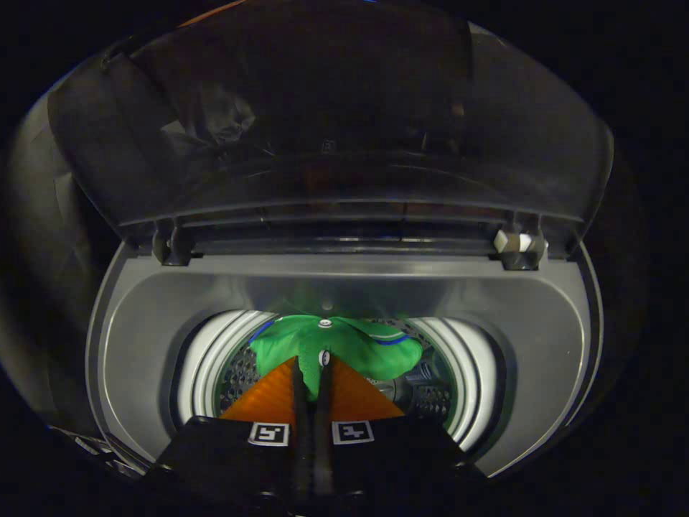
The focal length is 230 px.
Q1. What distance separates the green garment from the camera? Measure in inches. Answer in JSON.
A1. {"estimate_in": 6}

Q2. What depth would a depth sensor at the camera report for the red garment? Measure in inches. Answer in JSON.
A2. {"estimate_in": null}

